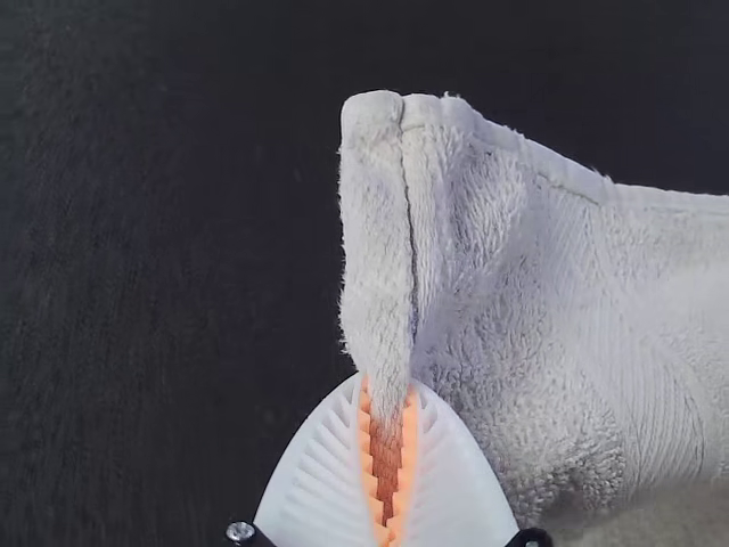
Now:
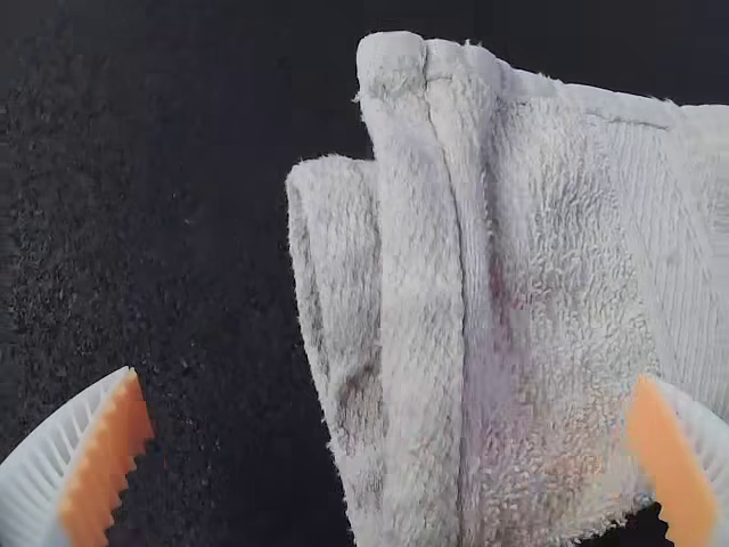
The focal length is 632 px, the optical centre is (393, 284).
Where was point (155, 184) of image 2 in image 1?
out of view
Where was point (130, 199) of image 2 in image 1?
out of view
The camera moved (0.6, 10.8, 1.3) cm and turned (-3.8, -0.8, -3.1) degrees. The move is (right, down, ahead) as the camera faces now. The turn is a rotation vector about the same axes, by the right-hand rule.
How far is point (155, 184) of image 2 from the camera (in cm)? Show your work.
Match in image 1: out of view, so can't triangulate
Estimated depth ≈ 15.5 cm
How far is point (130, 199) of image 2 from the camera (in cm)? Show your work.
Match in image 1: out of view, so can't triangulate
Estimated depth ≈ 15.3 cm
